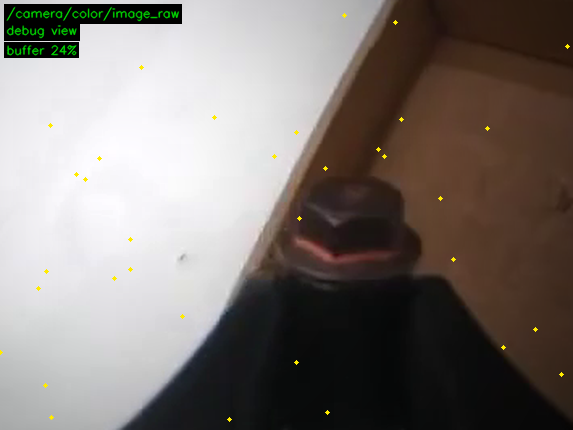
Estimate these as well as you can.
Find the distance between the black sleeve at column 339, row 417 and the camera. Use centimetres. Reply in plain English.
11 centimetres, roughly.
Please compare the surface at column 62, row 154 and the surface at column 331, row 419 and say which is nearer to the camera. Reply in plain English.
The surface at column 331, row 419, by the look of it.
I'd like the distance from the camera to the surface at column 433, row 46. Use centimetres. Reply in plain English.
It's about 33 centimetres away.
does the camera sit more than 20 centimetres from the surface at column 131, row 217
Yes
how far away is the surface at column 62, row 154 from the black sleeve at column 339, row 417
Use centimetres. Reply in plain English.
roughly 27 centimetres
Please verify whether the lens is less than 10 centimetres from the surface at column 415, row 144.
No
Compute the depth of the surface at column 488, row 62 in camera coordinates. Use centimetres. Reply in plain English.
32 centimetres, roughly.
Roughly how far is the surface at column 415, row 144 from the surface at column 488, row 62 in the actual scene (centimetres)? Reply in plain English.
Around 5 centimetres, point to point.
